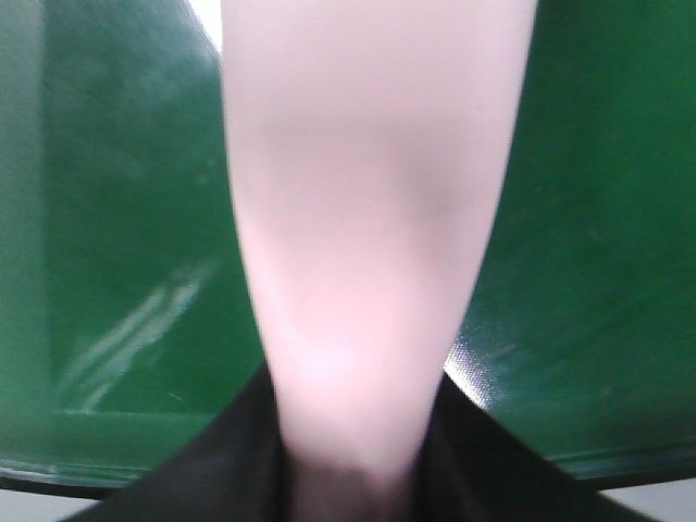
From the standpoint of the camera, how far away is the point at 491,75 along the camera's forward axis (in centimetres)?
9.6

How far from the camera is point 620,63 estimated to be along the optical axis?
0.17 m

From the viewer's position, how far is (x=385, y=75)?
76mm

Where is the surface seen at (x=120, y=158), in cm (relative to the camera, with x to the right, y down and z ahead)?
(-7.8, -2.9, 18.3)

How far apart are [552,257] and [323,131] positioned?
13.6 centimetres

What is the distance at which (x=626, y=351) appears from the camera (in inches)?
7.90

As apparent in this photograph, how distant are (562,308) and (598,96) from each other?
0.07 meters

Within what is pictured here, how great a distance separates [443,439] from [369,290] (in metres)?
0.02

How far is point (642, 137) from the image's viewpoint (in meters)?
0.17

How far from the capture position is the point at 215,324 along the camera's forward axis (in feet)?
0.68

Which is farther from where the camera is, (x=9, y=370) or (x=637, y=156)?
(x=9, y=370)

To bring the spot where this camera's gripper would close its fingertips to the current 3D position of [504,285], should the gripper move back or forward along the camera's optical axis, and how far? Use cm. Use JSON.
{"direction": "forward", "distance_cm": 7.3}

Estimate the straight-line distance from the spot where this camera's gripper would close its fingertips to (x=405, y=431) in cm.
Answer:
2.5

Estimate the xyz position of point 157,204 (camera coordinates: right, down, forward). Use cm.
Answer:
(-6.7, -1.4, 18.9)

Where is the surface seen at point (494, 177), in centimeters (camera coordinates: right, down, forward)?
(3.3, -1.5, 12.3)

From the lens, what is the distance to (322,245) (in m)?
0.08

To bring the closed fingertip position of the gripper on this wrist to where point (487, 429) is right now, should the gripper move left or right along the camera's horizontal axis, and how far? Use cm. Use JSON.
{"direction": "right", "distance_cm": 2.1}

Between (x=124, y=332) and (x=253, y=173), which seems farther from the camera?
(x=124, y=332)

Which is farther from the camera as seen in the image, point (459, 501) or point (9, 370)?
point (9, 370)

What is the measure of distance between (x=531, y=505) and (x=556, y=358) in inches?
6.12

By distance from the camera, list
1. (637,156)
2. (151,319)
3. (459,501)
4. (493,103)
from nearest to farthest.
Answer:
(459,501), (493,103), (637,156), (151,319)

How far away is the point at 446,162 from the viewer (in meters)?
0.09

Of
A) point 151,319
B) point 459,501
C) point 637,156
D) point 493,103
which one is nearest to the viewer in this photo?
point 459,501

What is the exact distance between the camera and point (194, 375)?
21.5 cm

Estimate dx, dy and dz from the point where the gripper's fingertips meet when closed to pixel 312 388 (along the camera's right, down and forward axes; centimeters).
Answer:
(-0.6, -0.8, -3.7)

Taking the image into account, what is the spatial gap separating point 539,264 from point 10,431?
0.706ft
